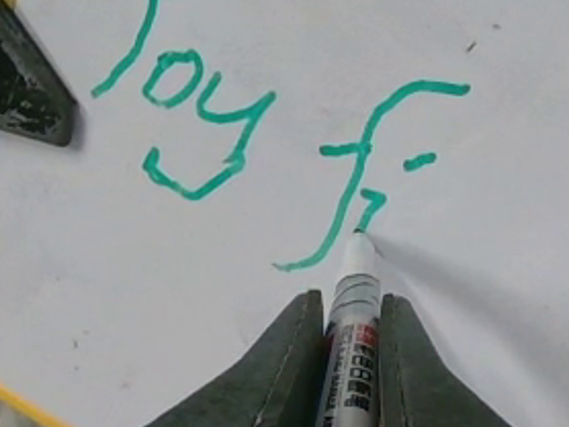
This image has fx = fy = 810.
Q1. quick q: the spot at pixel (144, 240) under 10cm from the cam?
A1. No

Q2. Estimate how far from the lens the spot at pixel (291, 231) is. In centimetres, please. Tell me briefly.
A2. Around 21.3cm.

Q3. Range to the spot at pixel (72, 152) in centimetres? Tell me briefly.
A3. 23.3cm, roughly.

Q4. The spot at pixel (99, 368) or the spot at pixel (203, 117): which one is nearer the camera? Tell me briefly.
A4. The spot at pixel (203, 117) is closer to the camera.

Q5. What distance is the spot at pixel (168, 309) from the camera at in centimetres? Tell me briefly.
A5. The depth is 23.7cm.

